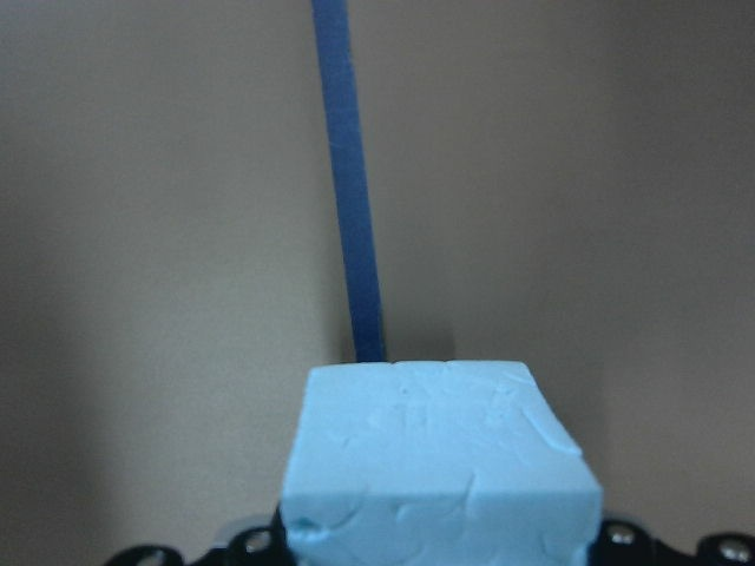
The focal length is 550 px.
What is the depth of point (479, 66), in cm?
15.9
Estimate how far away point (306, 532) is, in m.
0.101
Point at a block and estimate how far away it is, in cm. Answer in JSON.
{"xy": [426, 462], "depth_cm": 11.0}
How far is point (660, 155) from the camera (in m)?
0.161
